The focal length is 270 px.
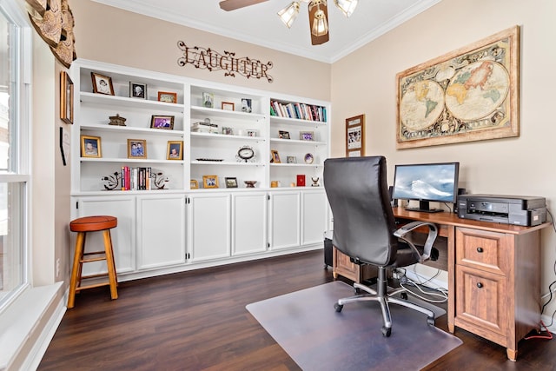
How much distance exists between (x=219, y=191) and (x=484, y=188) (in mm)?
2519

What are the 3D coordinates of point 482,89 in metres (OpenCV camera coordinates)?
(1.66, -0.78, 2.15)

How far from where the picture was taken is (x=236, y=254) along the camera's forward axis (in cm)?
317

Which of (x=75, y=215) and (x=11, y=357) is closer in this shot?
(x=11, y=357)

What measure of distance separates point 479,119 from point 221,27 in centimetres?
280

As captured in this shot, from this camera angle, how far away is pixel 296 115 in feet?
12.1

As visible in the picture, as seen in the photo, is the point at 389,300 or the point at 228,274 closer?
the point at 389,300

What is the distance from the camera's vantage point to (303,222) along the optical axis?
11.9ft

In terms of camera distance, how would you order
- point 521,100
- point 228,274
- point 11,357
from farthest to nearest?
point 228,274 → point 521,100 → point 11,357

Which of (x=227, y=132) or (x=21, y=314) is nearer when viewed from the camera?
(x=21, y=314)

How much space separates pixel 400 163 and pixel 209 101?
7.54 ft

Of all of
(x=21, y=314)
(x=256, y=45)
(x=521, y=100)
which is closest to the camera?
(x=21, y=314)

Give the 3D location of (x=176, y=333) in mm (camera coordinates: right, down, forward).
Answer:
(-675, 986, 1770)

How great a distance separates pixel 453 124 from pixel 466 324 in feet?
5.28

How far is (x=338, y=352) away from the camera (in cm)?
157

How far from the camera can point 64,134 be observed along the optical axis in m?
2.16

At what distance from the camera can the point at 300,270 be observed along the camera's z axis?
2.94 meters

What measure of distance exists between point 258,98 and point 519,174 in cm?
277

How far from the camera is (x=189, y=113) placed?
292 cm

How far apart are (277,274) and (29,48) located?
2706 millimetres

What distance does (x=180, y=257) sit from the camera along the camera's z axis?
2.85 m

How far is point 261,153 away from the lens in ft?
11.5

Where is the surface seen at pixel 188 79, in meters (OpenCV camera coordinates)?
(-1.00, -1.18, 2.94)
